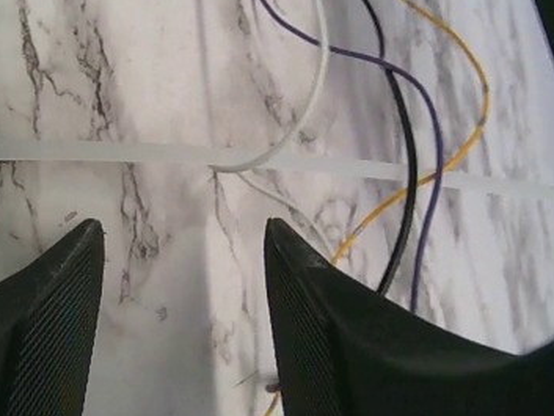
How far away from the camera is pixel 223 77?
0.675ft

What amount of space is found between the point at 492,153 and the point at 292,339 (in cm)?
40.1

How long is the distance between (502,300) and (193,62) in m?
0.34

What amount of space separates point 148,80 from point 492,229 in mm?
342

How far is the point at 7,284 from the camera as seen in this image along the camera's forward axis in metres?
0.10

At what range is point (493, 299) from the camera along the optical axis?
440 millimetres

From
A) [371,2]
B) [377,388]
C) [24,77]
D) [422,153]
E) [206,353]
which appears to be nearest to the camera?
[377,388]

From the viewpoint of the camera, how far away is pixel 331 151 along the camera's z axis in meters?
0.27

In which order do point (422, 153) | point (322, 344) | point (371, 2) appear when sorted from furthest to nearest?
point (422, 153), point (371, 2), point (322, 344)

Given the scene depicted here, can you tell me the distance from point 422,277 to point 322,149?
11.4cm

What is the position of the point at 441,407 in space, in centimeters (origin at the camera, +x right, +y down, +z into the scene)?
(1.2, 1.5, 5.1)

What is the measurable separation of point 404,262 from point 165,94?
178 millimetres

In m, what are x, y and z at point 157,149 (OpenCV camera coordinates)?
(-0.035, -0.017, 0.176)

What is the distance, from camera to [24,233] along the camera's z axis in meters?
0.14

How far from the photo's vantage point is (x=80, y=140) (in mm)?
152

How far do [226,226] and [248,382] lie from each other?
50 millimetres

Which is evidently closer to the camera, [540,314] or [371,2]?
[371,2]

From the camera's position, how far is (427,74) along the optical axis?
1.247ft

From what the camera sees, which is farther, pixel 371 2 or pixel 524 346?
pixel 524 346

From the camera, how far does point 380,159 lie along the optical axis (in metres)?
0.31

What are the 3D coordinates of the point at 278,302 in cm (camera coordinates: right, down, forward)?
(0.0, 2.0, 13.6)

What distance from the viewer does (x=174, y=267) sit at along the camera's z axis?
7.01 inches

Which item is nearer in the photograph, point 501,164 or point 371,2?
point 371,2
